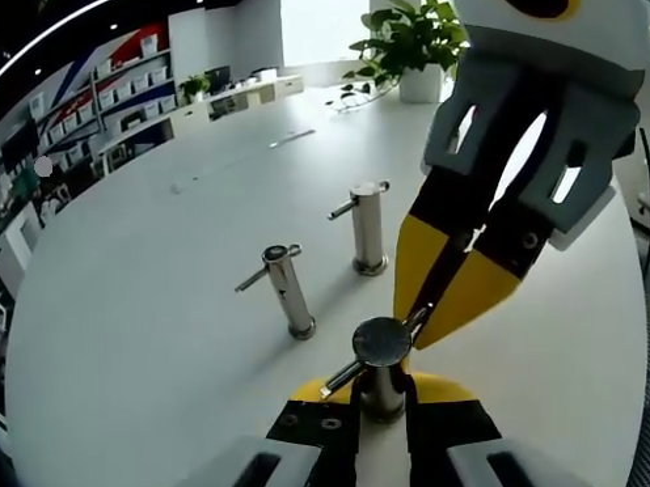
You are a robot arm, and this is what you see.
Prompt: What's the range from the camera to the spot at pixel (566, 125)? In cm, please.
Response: Around 6.4 centimetres.

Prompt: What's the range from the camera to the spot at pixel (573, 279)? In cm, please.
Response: Around 15.7 centimetres.

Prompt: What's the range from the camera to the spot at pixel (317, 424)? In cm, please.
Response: Around 7.2 centimetres.

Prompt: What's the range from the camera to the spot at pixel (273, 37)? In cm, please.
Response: Around 346.9 centimetres.

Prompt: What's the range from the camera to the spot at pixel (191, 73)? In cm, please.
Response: Around 395.5 centimetres.

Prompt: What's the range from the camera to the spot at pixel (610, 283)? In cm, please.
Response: Around 14.1 centimetres.

